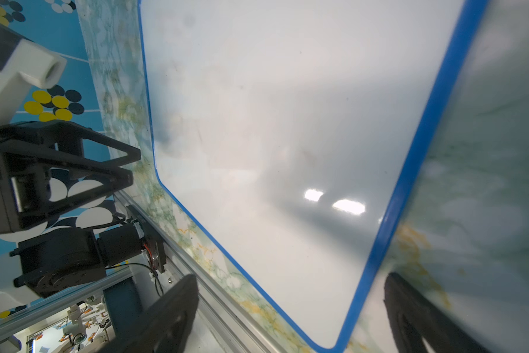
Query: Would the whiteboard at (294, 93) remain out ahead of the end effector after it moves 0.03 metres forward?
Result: yes
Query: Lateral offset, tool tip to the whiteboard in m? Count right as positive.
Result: 0.004
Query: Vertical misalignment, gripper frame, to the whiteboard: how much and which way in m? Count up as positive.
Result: 0.076
